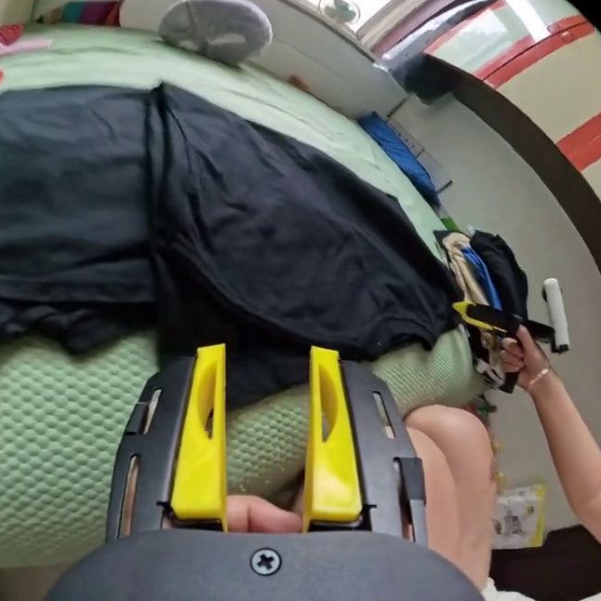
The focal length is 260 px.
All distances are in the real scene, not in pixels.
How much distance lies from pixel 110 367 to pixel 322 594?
0.167 m

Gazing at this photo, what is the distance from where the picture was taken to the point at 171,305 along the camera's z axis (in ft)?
0.538

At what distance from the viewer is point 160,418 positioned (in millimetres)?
71

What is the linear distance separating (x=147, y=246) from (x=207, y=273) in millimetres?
52

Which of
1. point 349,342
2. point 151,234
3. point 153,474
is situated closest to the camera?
point 153,474

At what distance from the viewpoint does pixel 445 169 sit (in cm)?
149.7

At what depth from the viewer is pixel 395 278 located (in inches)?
15.71

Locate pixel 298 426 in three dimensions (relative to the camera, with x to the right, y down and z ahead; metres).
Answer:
(0.000, 0.108, 0.209)

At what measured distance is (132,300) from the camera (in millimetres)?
154

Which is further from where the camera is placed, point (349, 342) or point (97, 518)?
point (349, 342)

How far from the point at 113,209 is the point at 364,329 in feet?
0.910

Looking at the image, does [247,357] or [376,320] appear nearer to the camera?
[247,357]

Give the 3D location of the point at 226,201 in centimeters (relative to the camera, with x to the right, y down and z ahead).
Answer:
(-6.8, -9.8, 24.2)

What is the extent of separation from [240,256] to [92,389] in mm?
154

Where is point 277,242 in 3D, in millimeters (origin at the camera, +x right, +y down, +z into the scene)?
(-22, -59, 264)

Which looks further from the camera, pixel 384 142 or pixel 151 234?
pixel 384 142

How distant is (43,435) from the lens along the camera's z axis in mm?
88

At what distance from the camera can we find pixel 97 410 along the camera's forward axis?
118mm

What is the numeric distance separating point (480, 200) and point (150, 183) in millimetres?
1747

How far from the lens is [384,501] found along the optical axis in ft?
0.183

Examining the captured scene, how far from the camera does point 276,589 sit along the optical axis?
2.9cm

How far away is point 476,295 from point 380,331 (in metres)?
0.469

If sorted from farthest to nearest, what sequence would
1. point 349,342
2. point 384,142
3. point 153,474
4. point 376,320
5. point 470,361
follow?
point 384,142
point 470,361
point 376,320
point 349,342
point 153,474
